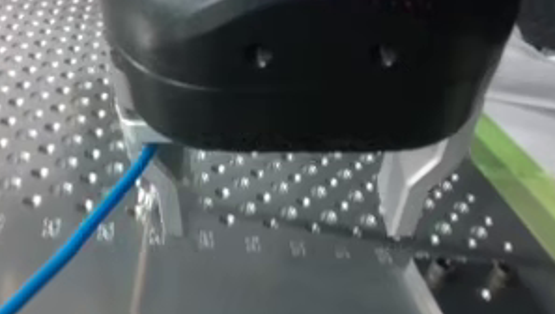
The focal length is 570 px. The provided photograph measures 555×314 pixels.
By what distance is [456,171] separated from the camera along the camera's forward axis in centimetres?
34.2

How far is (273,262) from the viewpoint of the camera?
0.228 meters

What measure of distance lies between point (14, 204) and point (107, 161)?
2.00 inches

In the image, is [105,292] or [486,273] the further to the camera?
[486,273]

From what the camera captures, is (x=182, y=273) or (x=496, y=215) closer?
(x=182, y=273)

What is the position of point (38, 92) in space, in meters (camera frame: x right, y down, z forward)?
(-0.126, -0.034, 0.297)

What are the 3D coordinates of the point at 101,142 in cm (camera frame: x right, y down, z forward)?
(-8.5, -0.7, 27.1)

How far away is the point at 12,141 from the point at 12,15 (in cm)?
15.9

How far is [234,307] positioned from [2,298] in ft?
0.254

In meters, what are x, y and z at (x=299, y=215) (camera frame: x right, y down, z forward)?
(0.010, 0.027, 0.260)

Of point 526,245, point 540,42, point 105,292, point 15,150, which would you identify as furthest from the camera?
point 540,42

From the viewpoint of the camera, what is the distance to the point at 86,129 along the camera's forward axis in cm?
27.7

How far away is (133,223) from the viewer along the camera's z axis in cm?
22.6

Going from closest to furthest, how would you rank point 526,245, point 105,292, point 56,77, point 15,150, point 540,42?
point 105,292 → point 15,150 → point 526,245 → point 56,77 → point 540,42

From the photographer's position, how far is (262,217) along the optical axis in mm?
252

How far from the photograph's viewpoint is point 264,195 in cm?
26.9

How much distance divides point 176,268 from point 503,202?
0.650 ft

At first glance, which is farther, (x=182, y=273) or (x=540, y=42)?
(x=540, y=42)

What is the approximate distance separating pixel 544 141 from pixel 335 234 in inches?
9.36

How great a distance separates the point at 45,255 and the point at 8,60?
0.169 metres

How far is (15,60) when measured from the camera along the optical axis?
0.325 m

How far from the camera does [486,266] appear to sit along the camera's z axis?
0.839 feet

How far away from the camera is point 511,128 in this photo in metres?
0.426
